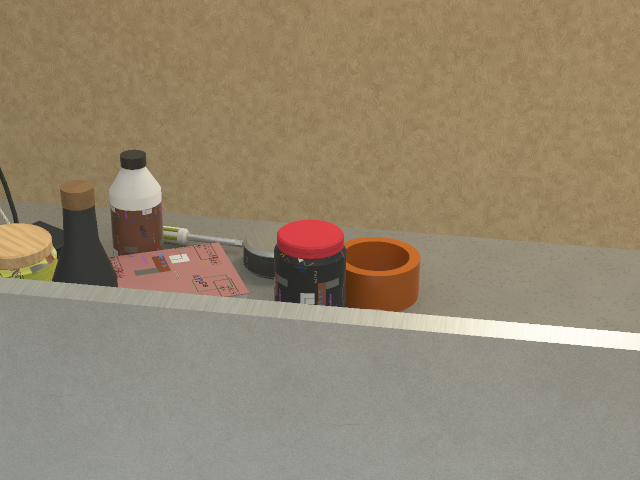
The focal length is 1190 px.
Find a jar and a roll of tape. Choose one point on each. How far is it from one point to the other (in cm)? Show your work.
Jar: pixel (310, 264), depth ~ 124.4 cm
Roll of tape: pixel (381, 284), depth ~ 131.9 cm
Difference in the image plane ~ 8.2 cm
Depth difference = 131.9 - 124.4 = 7.5 cm
Total distance = sqrt(difference in the image plane**2 + depth difference**2) = sqrt(8.2**2 + 7.5**2) = 11.1 cm
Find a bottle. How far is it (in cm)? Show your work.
Pixel: (135, 207)
Edges: (132, 150), (139, 252)
Apparent size = sqrt((139 - 132)**2 + (252 - 150)**2) = 102 px
Physical size ~ 12.1 cm
Depth = focal length * physical size / apparent size = 1190 * 12.1 / 102 = 141.2 cm
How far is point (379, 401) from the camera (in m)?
0.729
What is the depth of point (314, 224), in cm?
128.9
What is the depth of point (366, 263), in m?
1.405
